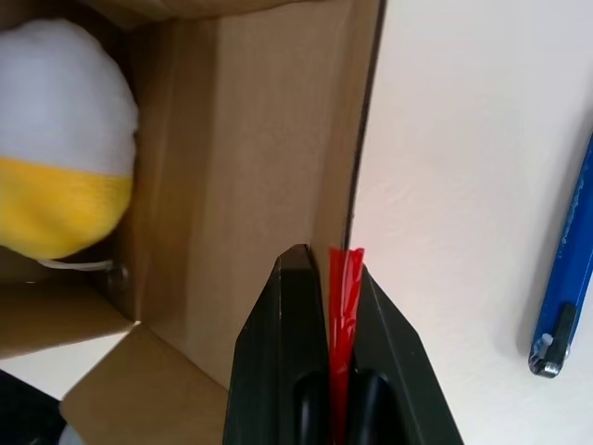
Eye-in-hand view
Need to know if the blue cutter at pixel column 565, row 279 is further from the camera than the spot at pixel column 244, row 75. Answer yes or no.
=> yes
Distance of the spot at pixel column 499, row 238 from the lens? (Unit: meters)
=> About 0.179 meters.
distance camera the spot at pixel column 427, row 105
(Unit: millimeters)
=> Its depth is about 183 millimeters.
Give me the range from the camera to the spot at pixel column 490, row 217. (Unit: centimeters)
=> 17.9 centimeters from the camera.
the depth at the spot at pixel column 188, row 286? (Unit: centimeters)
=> About 16.0 centimeters.
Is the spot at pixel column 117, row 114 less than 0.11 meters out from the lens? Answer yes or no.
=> no
